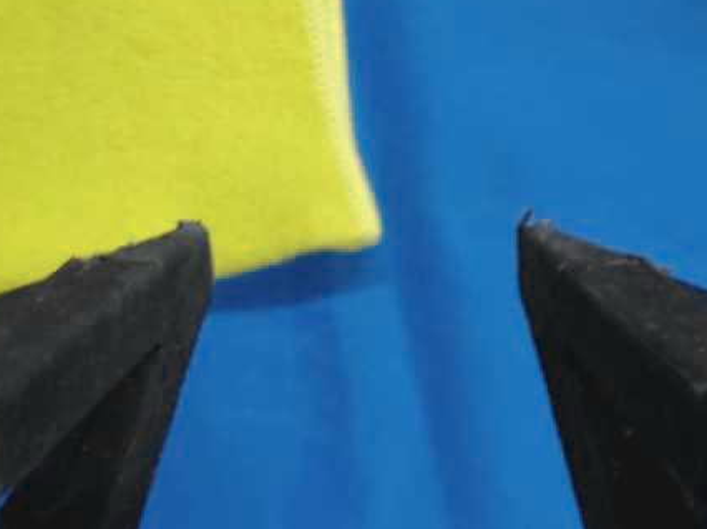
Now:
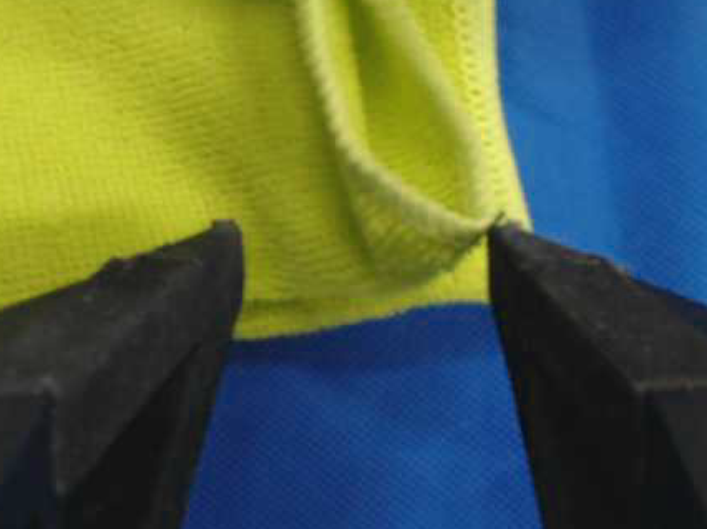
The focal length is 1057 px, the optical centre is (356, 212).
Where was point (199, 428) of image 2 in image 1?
on the gripper
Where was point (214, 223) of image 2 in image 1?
moved
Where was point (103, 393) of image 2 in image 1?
on the gripper
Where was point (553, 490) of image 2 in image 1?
on the gripper
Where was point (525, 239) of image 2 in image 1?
on the gripper
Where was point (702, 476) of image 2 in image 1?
on the gripper
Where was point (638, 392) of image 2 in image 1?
on the gripper
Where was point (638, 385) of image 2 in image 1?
on the gripper
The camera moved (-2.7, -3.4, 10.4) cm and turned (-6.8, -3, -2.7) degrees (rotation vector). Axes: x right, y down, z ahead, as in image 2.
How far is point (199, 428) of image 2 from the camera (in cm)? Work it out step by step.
Same point in image 1: it moves with the camera, so can't triangulate
Depth by eye ≈ 14.1 cm
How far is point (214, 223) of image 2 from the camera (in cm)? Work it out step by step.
Same point in image 1: it moved, so can't triangulate
Depth by eye ≈ 15.8 cm
